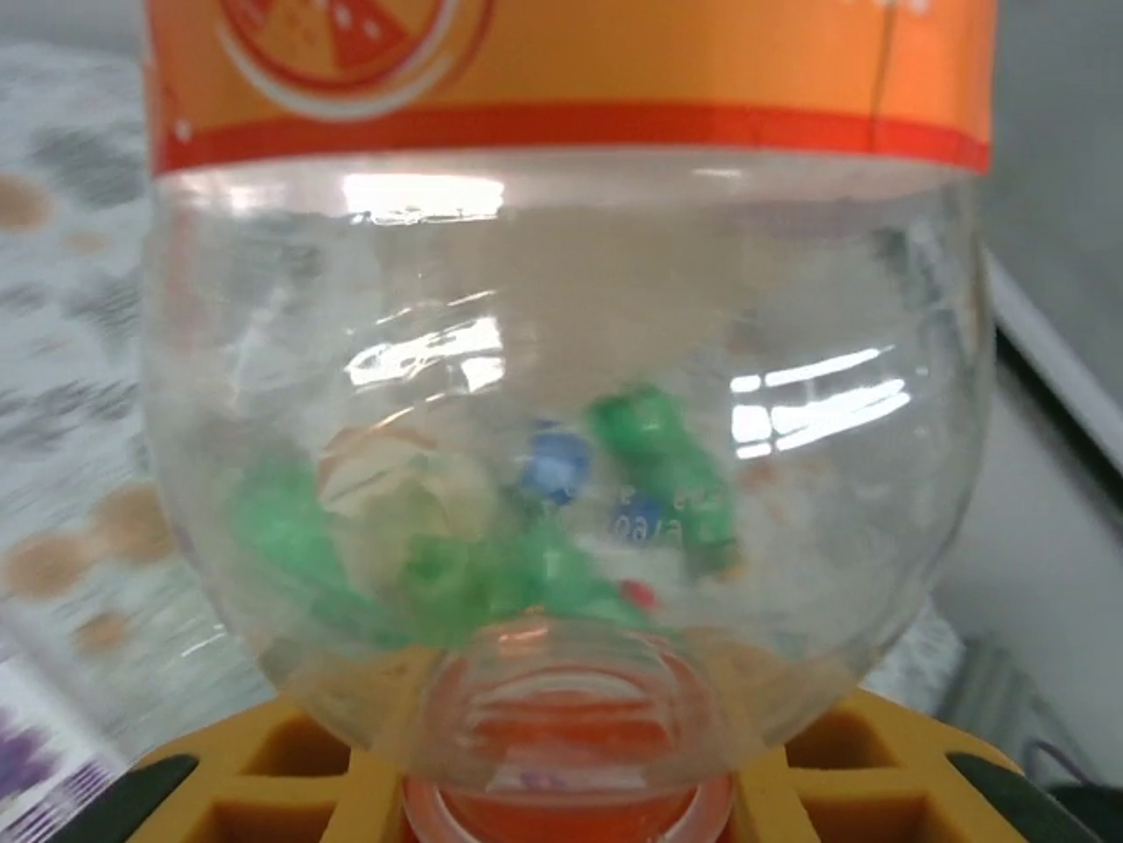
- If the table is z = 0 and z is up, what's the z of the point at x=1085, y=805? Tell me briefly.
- Its height is 5.0 in.
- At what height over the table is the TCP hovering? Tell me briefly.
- The tips are 10.2 in up.
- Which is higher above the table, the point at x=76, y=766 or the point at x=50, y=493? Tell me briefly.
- The point at x=76, y=766 is higher.
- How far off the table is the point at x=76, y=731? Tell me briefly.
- Its height is 1.6 in.
